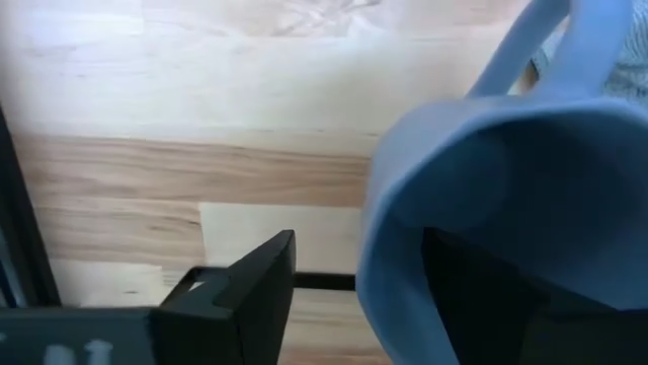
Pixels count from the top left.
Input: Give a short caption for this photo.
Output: Gripper holding a blue mug over a wooden surface
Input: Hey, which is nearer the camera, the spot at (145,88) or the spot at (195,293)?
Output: the spot at (195,293)
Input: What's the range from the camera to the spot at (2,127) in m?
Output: 0.18 m
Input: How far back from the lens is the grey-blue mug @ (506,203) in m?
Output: 0.16 m
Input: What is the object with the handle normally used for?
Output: Holding drinks
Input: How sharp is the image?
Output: The image is rather soft and blurry, especially on the mug.
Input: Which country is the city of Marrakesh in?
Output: Marrakesh is in Morocco.
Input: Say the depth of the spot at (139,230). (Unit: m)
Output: 0.20 m
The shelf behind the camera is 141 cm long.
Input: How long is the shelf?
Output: The shelf is 141 cm long.
